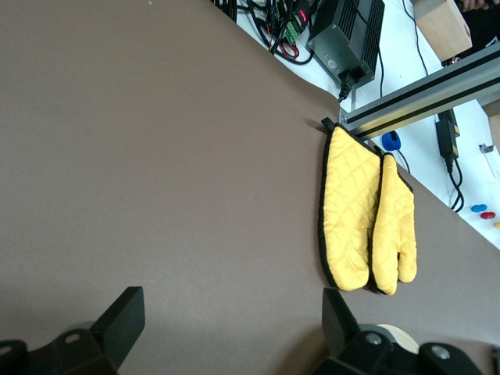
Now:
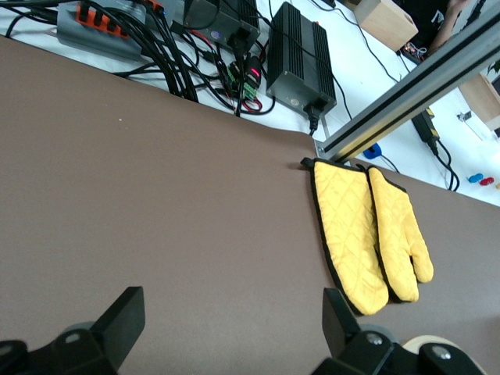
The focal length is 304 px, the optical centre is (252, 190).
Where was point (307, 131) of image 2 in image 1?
[336, 96]
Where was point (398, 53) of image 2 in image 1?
[444, 64]
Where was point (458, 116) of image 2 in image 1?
[481, 146]
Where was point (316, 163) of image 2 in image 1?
[337, 128]
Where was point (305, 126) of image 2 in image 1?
[334, 92]
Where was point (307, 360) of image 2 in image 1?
[271, 310]
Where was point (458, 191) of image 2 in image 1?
[459, 214]
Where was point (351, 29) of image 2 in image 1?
[406, 21]
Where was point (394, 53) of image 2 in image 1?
[440, 62]
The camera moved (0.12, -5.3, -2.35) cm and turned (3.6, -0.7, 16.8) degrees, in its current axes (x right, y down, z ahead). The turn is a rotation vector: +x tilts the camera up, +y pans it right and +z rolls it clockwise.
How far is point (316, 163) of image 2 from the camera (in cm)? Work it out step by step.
Match in image 1: (337, 128)
Lens distortion: small
Without the rotation = (337, 128) rotated by (-3.6, 0.7, -16.8) degrees = (321, 125)
Parallax in y = 125 - 163 = -38 px
Pixels from centre = 125 - 190 = -65 px
Depth = (focal length × move down - pixels from centre × move ahead) / parallax = (304 × (-5.3) - (-65) × (-2.35)) / (-38) = (-1611.2 - 152.75) / (-38) = -1763.95 / (-38) = 46.4 cm
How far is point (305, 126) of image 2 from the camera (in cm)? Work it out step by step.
Match in image 1: (334, 92)
Lens distortion: small
Without the rotation = (334, 92) rotated by (-3.6, 0.7, -16.8) degrees = (308, 93)
Parallax in y = 93 - 126 = -33 px
Pixels from centre = 93 - 190 = -97 px
Depth = (focal length × move down - pixels from centre × move ahead) / parallax = (304 × (-5.3) - (-97) × (-2.35)) / (-33) = (-1611.2 - 227.95) / (-33) = -1839.15 / (-33) = 55.7 cm
